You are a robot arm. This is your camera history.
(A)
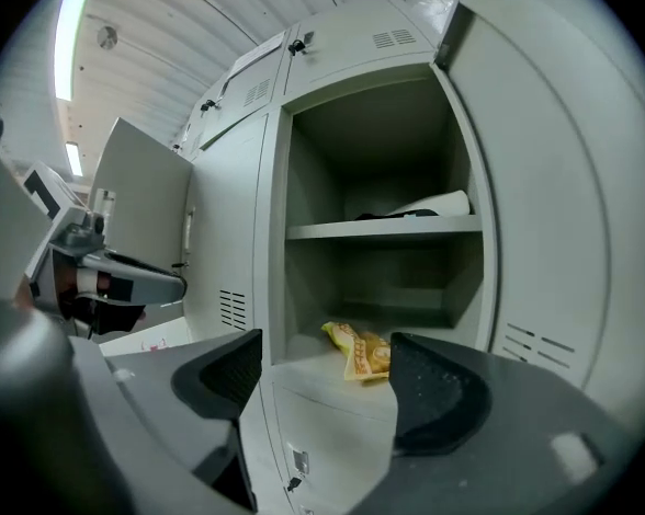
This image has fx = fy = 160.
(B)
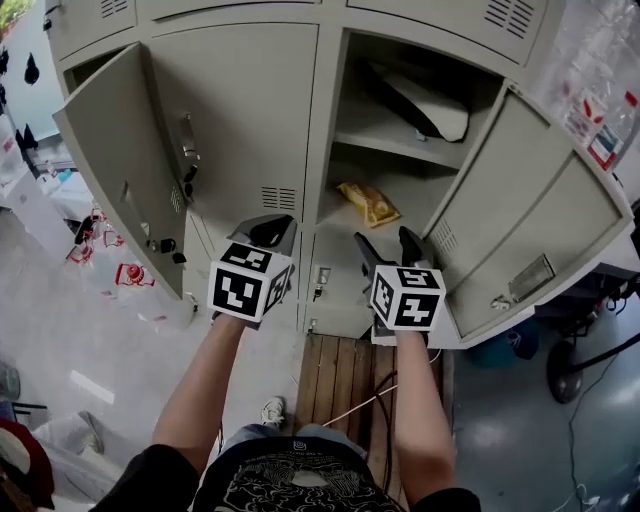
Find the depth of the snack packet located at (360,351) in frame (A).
203 millimeters
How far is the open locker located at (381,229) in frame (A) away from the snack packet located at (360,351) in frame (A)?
164 millimeters
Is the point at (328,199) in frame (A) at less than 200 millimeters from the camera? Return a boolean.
False
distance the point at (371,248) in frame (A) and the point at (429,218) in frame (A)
336 millimeters
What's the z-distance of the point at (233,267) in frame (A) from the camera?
246 millimeters
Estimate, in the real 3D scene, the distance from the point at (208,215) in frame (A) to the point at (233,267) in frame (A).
132 millimeters
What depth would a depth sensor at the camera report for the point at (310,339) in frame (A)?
304 millimeters
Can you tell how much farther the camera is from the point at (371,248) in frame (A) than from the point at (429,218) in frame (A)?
335 millimeters
